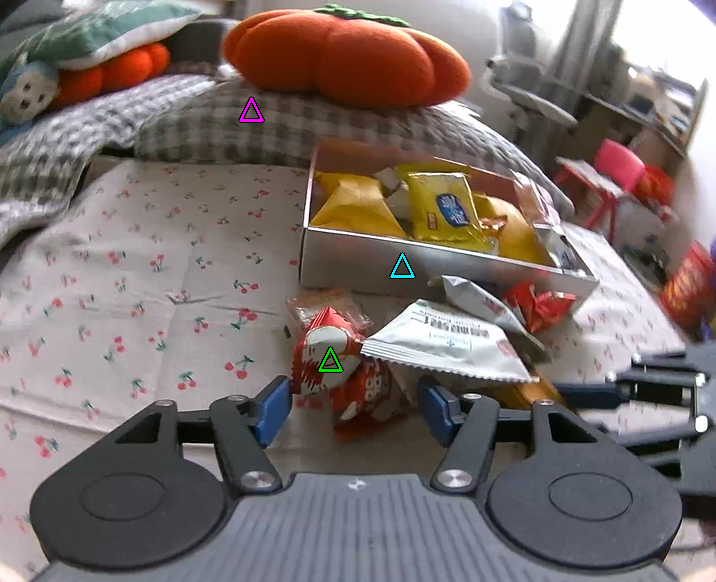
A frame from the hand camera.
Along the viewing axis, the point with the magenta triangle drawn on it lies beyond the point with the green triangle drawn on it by 0.18 meters.
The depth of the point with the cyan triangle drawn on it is 0.21 meters.
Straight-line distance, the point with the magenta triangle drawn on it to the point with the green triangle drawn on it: 0.33 meters.
